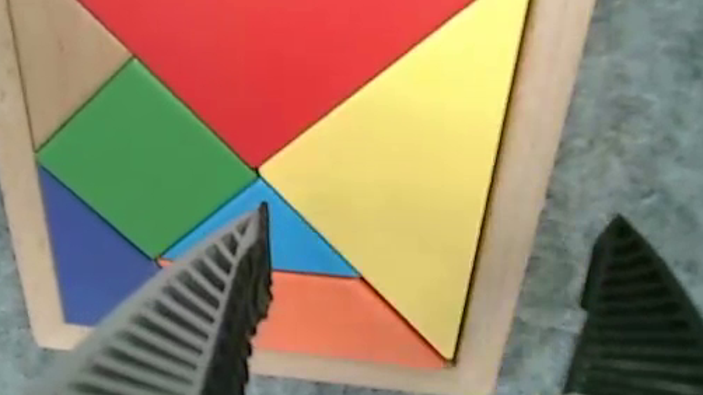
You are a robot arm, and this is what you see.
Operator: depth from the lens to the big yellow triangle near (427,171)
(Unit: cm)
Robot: 13.5 cm.
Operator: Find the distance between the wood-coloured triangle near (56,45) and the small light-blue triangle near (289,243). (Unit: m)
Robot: 0.065 m.
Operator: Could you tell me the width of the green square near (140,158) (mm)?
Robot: 36 mm.
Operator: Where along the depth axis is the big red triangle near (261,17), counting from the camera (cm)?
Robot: 12.2 cm.
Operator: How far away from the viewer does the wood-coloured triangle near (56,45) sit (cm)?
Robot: 12.9 cm.
